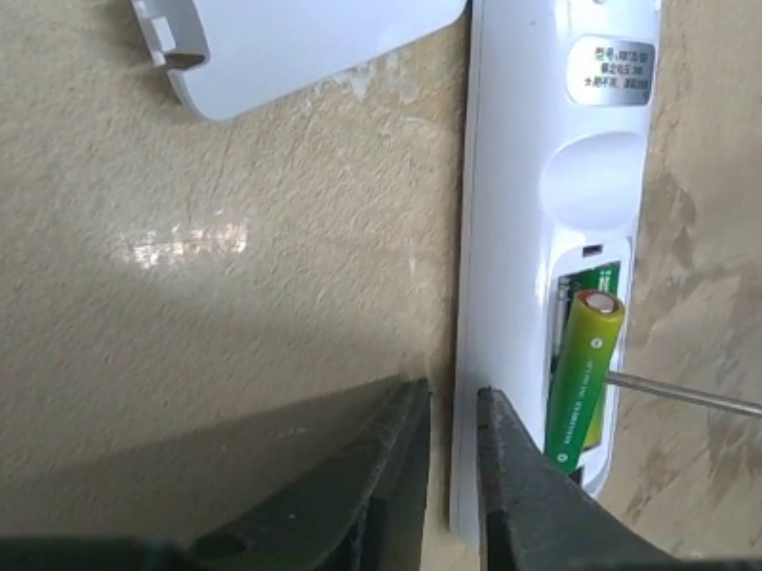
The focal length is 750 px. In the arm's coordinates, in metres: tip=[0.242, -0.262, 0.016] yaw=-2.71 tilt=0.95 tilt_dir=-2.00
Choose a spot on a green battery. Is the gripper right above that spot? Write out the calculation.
Green battery: at (597, 313)
Going straight down, the gripper lands at: (421, 391)
Error right in the picture ~ 0.020 m
Error up in the picture ~ 0.019 m
Picture right, in the arm's axes = (cos(yaw), sin(yaw)) = (cos(-2.71), sin(-2.71)) = (-0.908, -0.418)
Picture up, in the arm's axes = (-sin(yaw), cos(yaw)) = (0.418, -0.908)
Move = error right * picture right + error up * picture up = 0.020 * (-0.908, -0.418) + 0.019 * (0.418, -0.908) = (-0.010, -0.026) m
Target = tip + move = (0.242, -0.262) + (-0.010, -0.026) = (0.232, -0.288) m
Distance to move = sqrt((-0.010)**2 + (-0.026)**2) = 0.028 m
Lined up (within 0.02 m)? 0.028 >= 0.02, so no
